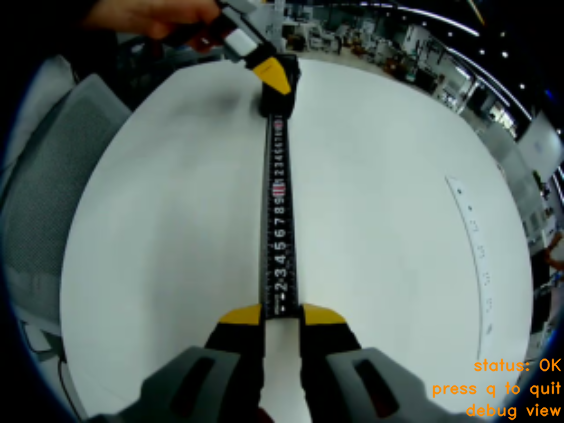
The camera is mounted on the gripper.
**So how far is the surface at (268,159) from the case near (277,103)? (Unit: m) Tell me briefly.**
Close to 0.09 meters.

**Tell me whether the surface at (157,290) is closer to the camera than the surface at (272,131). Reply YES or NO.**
YES

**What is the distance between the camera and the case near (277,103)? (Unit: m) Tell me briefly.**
About 0.20 meters.

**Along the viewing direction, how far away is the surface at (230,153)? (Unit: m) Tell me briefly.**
0.19 meters or so.

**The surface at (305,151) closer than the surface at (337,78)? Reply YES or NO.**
YES

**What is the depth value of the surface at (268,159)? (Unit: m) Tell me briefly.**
The camera is 0.18 meters from the surface at (268,159).

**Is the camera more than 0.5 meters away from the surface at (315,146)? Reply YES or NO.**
NO

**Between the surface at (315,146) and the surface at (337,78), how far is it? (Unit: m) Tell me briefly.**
Straight line: 0.28 meters.

